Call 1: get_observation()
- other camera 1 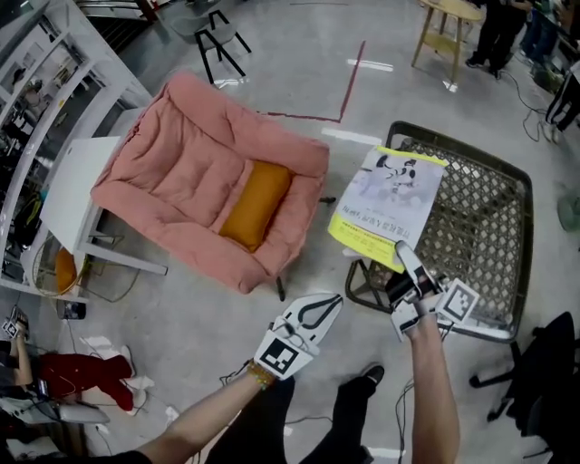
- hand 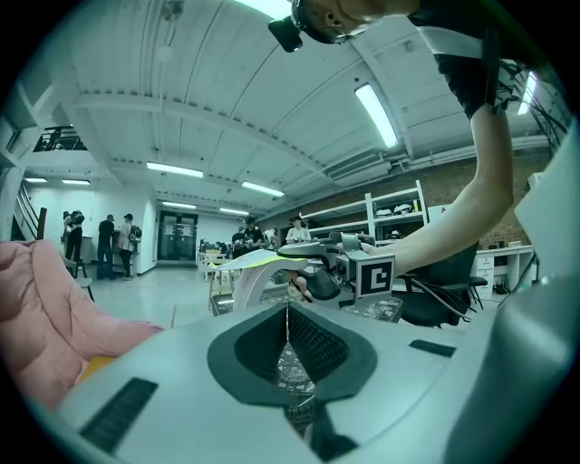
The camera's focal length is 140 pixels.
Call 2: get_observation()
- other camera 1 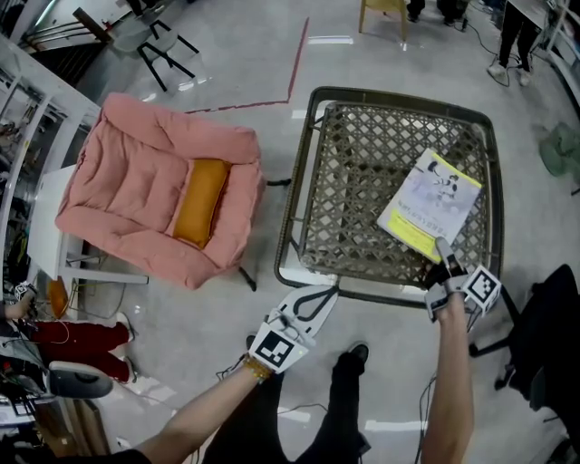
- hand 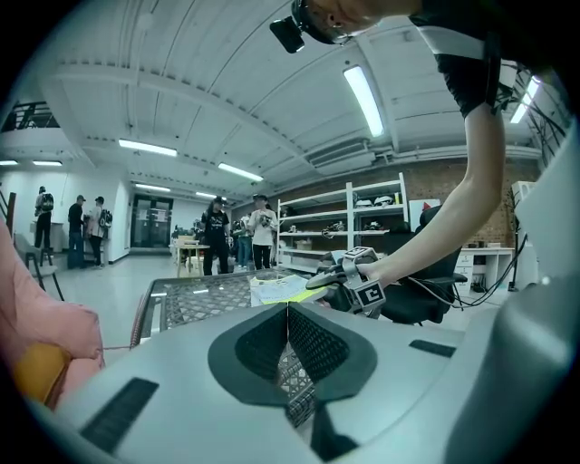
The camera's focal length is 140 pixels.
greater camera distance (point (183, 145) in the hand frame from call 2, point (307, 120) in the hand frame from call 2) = point (183, 145) in the hand frame from call 2
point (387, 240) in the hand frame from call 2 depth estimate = 5.6 feet
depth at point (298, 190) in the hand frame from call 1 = 14.7 feet
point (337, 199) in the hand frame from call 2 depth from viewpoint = 10.4 feet
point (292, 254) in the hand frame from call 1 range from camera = 0.8 feet
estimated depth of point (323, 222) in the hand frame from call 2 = 11.5 feet
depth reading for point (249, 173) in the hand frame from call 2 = 10.8 feet
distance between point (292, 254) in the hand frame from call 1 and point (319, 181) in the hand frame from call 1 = 13.3 feet
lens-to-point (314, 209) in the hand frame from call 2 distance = 12.5 feet
